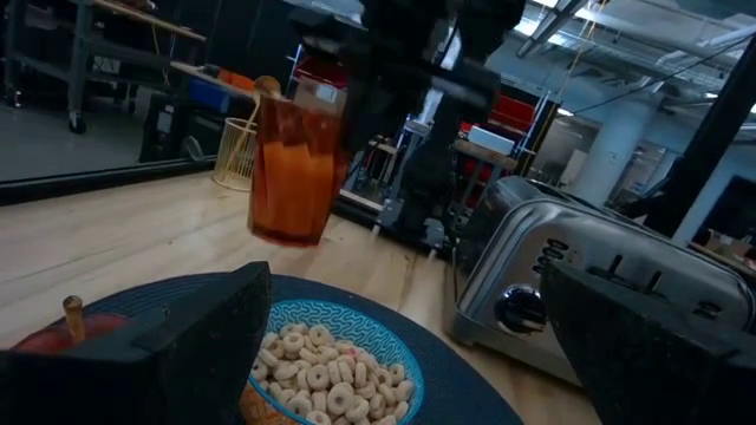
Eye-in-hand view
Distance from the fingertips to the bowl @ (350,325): 20cm.
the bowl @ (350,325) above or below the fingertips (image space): Below.
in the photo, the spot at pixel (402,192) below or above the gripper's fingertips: Above.
